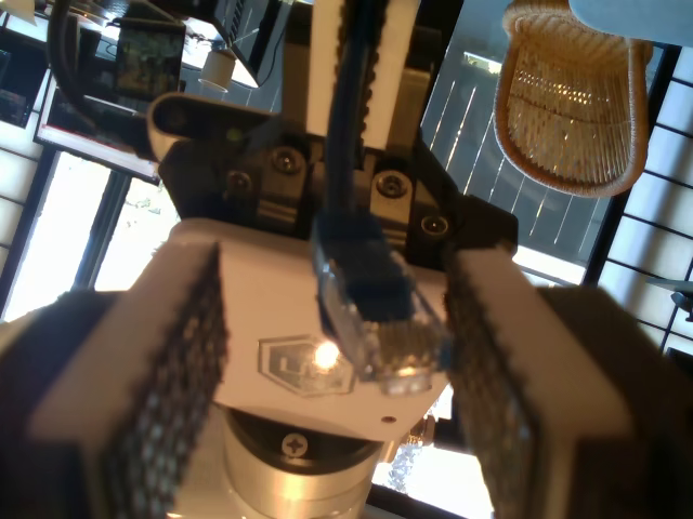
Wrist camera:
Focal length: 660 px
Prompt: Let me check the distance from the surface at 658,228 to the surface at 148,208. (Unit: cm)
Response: 191.5cm

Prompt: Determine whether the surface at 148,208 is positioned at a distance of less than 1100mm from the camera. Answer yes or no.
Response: No

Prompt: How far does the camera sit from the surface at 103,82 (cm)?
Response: 211.1cm or so.

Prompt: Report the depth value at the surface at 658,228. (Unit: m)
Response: The camera is 2.324m from the surface at 658,228.

